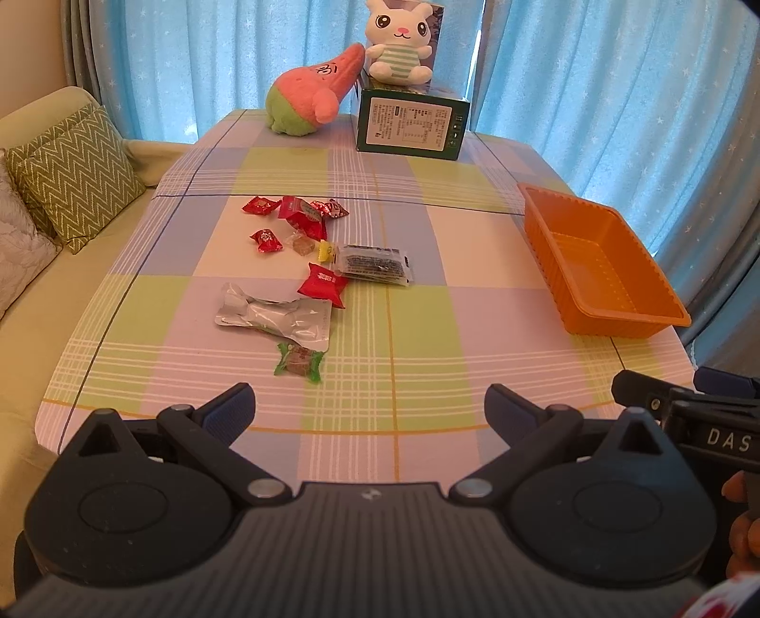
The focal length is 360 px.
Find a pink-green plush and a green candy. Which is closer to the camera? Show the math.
Pink-green plush: at (311, 95), depth ≈ 59.5 cm
Green candy: at (299, 362), depth ≈ 30.1 cm
Comparison: 30.1 < 59.5
Closer: green candy
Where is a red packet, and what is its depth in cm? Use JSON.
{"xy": [324, 284], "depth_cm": 35.1}
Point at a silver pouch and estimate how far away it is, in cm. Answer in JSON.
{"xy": [275, 317], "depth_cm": 32.3}
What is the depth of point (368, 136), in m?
0.614
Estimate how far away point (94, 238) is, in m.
0.868
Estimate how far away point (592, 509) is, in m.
0.047
